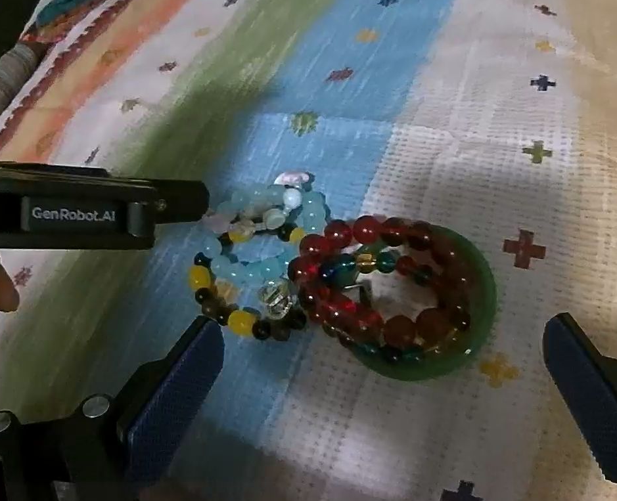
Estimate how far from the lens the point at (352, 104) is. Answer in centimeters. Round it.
roughly 25 cm
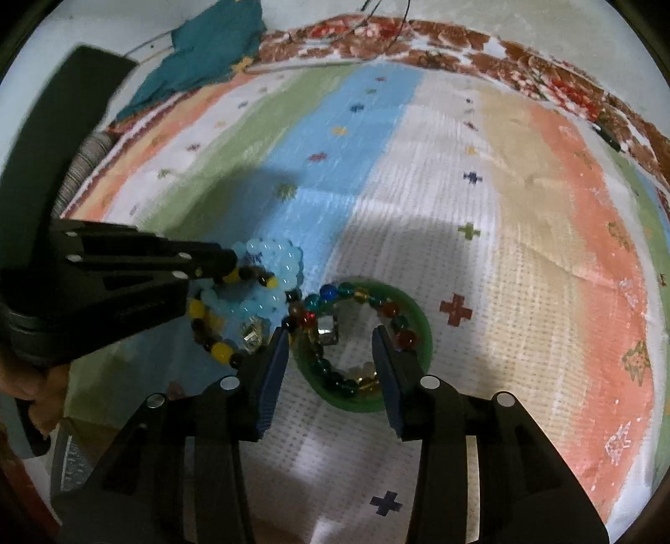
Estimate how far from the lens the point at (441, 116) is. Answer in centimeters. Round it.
roughly 25 cm
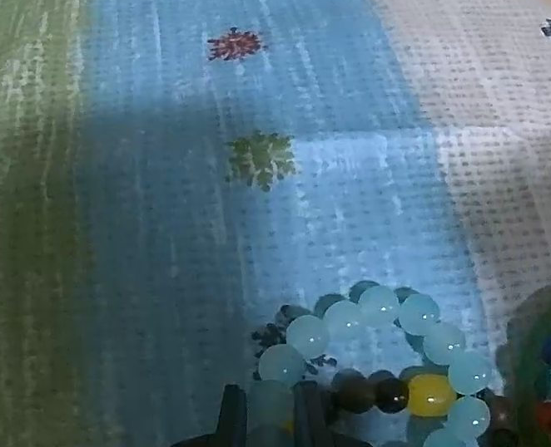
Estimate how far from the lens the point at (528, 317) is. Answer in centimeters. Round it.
roughly 14 cm
